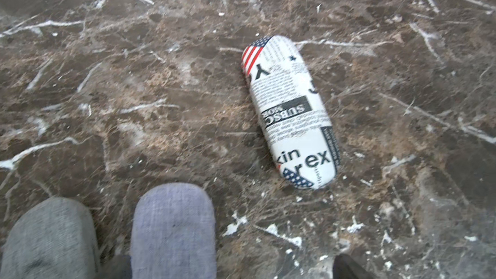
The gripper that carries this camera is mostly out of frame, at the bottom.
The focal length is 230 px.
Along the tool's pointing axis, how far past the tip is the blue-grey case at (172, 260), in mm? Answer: 45 mm forward.
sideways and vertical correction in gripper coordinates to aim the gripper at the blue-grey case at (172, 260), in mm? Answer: Go 40 mm left and 57 mm down.
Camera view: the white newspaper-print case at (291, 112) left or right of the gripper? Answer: Confirmed: right.
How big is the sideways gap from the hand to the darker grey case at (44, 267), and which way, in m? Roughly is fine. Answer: About 0.13 m left.
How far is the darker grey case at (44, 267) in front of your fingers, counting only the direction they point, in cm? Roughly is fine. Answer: 4 cm.
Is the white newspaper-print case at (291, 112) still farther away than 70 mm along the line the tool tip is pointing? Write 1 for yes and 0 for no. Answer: 1
